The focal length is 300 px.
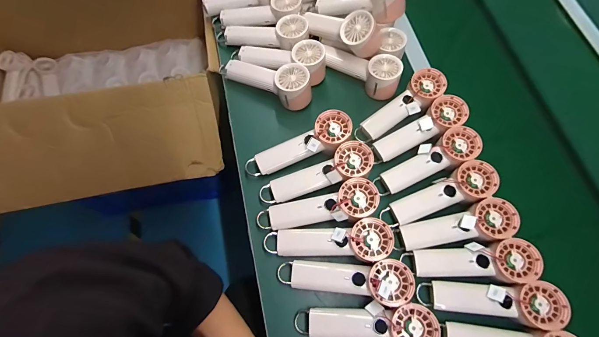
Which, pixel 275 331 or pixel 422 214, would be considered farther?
pixel 422 214

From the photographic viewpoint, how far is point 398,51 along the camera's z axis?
578 millimetres

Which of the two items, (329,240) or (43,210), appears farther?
(43,210)

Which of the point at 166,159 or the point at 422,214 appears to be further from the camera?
the point at 166,159

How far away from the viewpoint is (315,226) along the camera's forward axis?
1.574ft

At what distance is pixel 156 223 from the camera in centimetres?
120.8

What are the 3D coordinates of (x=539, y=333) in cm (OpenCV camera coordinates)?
(33.8, 23.2, 41.8)

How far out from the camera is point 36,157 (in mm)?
611

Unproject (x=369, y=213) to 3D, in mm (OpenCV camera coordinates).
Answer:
(108, 69, 456)

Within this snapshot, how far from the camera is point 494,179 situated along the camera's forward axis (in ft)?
1.59

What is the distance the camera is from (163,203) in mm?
1190

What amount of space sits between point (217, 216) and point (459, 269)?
3.374 feet

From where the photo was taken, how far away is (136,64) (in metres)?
1.05

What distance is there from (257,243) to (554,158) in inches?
23.75

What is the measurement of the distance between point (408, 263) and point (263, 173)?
11.15 inches

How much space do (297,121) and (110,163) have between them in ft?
1.39

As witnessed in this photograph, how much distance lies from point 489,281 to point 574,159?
0.34 m

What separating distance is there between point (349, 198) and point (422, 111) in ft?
0.77

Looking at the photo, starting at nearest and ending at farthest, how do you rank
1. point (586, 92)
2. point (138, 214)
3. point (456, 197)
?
point (456, 197)
point (586, 92)
point (138, 214)

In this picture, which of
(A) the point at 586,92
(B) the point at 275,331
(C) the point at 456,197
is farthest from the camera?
(A) the point at 586,92

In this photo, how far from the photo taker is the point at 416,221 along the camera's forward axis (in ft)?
1.62

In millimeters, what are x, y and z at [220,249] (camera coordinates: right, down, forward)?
(-343, 352, 1297)

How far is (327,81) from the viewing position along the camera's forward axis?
0.61 metres
